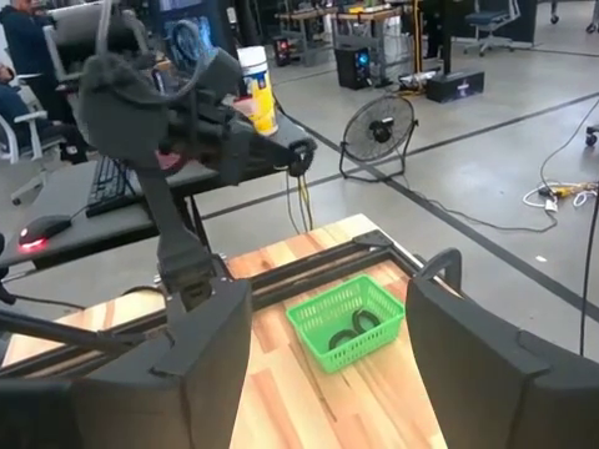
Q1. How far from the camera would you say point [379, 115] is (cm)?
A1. Approximately 285.1 cm.

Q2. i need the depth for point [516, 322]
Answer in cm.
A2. Approximately 167.2 cm.

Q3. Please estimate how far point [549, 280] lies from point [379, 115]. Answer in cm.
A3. Approximately 154.5 cm.

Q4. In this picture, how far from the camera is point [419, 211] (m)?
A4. Approximately 2.502 m.

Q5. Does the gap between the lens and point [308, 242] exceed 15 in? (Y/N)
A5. Y.

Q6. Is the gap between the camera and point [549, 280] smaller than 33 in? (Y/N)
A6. N.

